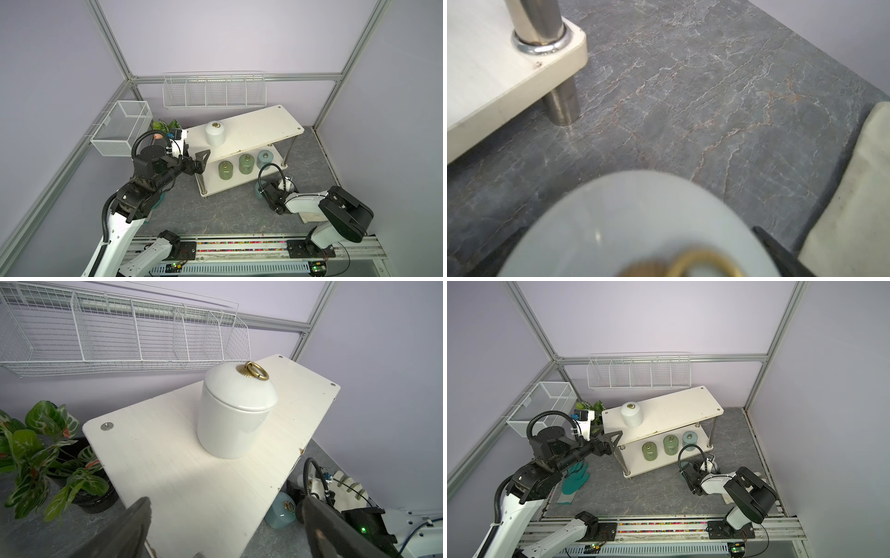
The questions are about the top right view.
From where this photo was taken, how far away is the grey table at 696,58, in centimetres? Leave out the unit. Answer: 23.3
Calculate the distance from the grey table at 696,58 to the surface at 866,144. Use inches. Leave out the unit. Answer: 6.1
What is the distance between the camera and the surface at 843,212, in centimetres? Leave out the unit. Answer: 17.0
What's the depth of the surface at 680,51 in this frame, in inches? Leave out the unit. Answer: 9.2
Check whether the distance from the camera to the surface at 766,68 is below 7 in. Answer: no
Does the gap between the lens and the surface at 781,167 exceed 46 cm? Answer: no
